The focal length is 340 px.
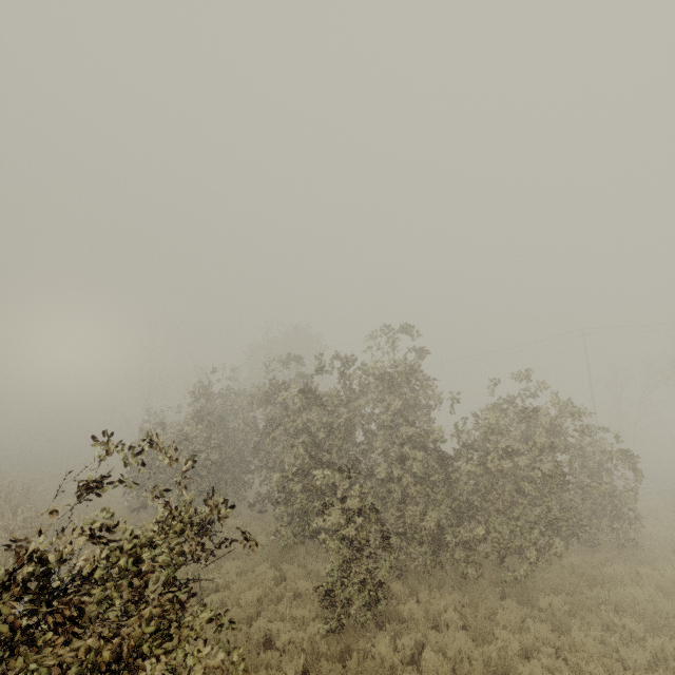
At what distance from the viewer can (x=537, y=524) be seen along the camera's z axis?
8805mm

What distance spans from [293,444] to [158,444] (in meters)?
8.14

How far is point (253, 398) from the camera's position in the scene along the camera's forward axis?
15867mm

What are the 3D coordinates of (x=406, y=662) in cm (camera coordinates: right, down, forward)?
(136, 639, 663)

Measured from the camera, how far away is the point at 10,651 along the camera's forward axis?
7.57ft

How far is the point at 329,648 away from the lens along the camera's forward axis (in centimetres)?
660

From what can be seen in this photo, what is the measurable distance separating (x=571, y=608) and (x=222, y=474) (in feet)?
44.6

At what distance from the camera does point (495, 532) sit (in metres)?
8.97

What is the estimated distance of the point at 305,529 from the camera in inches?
400

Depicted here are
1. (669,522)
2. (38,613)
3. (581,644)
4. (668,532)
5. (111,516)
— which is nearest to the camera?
(38,613)

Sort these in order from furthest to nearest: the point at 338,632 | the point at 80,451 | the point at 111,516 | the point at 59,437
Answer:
the point at 59,437
the point at 80,451
the point at 338,632
the point at 111,516

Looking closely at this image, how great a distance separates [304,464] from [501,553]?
18.3 feet

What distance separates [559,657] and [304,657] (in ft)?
16.6

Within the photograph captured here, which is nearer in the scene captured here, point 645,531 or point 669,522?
point 645,531

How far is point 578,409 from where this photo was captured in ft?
31.5

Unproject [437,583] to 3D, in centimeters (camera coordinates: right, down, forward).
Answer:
(268, 661, 906)

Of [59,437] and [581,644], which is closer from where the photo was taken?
[581,644]

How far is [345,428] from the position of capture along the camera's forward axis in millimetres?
10836

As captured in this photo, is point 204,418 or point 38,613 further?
point 204,418

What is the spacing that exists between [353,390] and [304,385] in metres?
1.74

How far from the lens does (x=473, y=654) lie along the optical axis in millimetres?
6195

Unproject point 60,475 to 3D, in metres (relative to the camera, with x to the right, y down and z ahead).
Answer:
(-21.16, 10.52, 25.80)
